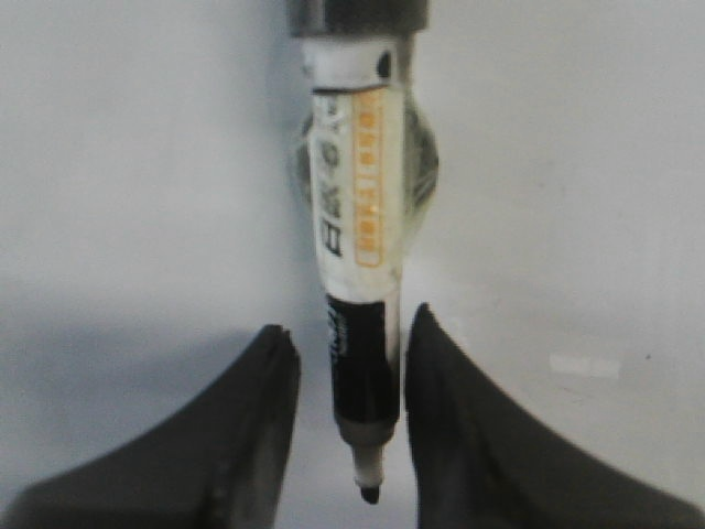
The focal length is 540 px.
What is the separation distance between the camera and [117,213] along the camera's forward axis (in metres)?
0.13

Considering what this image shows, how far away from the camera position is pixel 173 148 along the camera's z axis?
123 mm

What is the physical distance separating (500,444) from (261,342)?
0.172ft

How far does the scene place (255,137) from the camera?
12.1cm

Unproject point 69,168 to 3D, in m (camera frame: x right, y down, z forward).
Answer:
(-0.066, -0.017, 0.127)

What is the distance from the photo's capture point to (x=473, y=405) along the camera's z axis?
0.09 m

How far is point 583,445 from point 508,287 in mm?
57

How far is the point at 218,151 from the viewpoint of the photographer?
122 mm

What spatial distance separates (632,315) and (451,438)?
73mm

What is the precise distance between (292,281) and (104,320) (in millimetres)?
54

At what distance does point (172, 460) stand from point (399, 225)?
0.05 metres

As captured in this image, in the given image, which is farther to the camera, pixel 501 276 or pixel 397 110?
pixel 501 276

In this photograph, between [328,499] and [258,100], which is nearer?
[258,100]

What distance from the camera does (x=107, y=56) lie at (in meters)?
0.12

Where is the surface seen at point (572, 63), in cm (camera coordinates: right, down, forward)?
(4.4, -3.6, 11.0)

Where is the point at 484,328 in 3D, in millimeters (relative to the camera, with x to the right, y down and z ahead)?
(34, 23, 139)

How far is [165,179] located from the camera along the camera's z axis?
0.13 m

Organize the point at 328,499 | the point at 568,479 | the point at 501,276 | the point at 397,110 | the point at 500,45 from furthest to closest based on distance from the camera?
1. the point at 328,499
2. the point at 501,276
3. the point at 500,45
4. the point at 397,110
5. the point at 568,479

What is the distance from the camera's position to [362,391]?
10.8 centimetres

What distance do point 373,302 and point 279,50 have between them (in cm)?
5.5

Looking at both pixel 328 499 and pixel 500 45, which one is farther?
pixel 328 499

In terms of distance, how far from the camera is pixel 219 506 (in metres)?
0.06

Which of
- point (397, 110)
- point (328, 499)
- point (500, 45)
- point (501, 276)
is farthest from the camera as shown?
point (328, 499)
